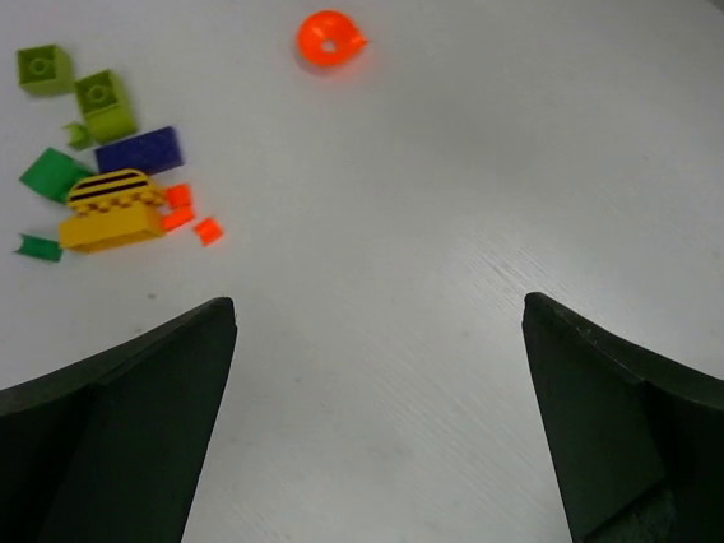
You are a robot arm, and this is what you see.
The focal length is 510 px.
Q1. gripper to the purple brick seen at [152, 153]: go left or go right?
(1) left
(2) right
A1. (1) left

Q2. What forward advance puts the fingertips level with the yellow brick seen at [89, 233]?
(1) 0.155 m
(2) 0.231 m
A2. (1) 0.155 m

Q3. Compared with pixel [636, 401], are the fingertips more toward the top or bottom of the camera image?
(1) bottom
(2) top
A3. (2) top

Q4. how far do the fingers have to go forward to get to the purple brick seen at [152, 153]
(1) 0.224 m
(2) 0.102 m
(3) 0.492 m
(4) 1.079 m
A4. (1) 0.224 m

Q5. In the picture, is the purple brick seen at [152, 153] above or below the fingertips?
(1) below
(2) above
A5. (2) above

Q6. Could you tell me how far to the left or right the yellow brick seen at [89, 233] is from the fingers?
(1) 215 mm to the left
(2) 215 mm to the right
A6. (1) 215 mm to the left

